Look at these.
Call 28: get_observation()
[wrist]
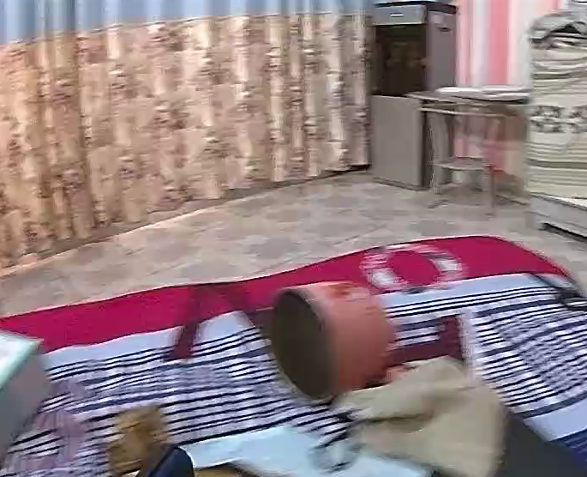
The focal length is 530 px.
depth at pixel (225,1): 243 cm
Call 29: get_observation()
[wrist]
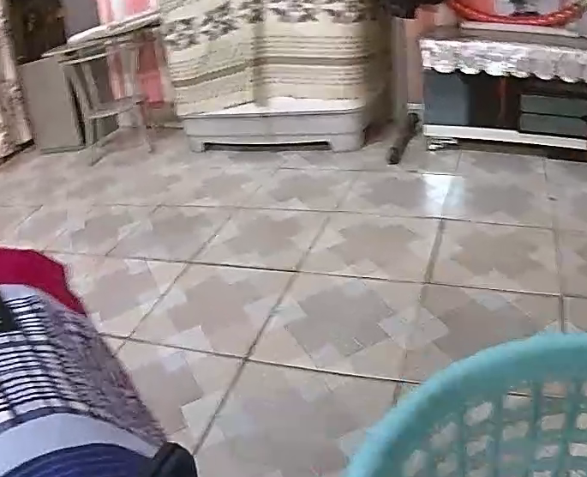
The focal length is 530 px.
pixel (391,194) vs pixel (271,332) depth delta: 48 cm
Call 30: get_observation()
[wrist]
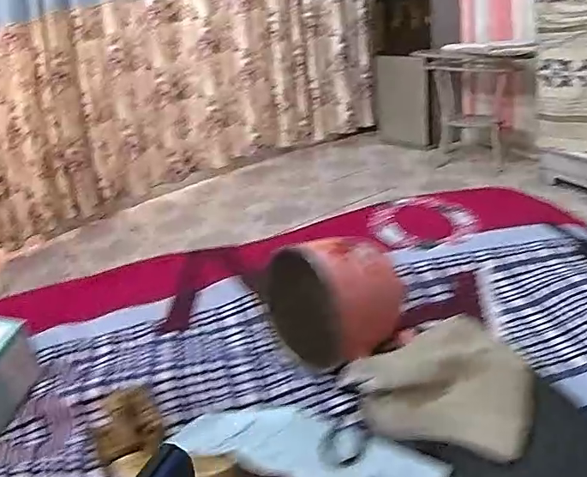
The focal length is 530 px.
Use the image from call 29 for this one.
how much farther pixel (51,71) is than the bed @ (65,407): 209 cm
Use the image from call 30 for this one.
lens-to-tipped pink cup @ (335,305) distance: 29 cm
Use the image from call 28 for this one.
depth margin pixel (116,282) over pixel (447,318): 150 cm
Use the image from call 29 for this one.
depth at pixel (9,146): 256 cm
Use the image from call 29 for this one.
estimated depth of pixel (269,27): 172 cm
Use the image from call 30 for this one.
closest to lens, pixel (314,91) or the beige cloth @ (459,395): the beige cloth @ (459,395)
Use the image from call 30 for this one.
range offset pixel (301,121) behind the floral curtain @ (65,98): 73 cm
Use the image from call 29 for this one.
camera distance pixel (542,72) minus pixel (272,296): 36 cm
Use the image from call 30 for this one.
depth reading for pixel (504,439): 21 cm
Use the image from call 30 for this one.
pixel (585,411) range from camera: 22 cm
